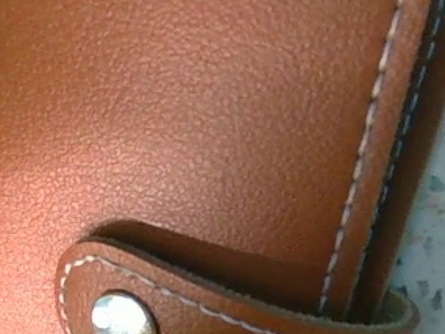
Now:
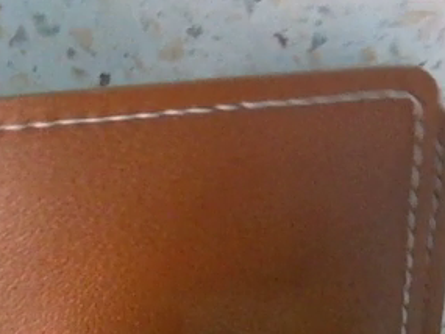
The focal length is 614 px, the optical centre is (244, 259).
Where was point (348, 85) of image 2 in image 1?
moved
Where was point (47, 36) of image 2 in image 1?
out of view
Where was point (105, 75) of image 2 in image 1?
out of view
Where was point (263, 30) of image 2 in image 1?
out of view
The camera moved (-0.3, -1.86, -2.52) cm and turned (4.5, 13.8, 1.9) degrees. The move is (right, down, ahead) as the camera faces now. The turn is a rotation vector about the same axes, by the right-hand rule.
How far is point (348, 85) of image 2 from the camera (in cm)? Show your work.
Same point in image 1: it moved, so can't triangulate
Estimated depth ≈ 7.5 cm
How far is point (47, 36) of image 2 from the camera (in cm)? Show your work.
Same point in image 1: out of view, so can't triangulate
Estimated depth ≈ 9.8 cm
